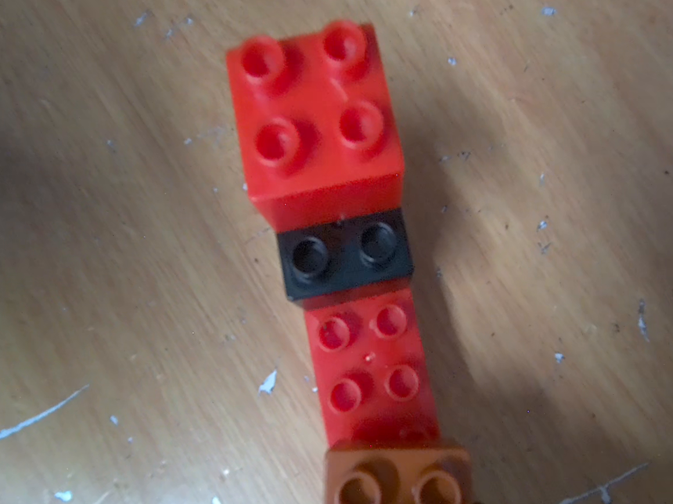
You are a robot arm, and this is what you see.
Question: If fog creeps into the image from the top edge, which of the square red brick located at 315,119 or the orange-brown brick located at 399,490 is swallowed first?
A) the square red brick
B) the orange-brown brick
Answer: A)

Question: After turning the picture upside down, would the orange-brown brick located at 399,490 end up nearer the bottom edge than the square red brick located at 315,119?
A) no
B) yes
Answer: A)

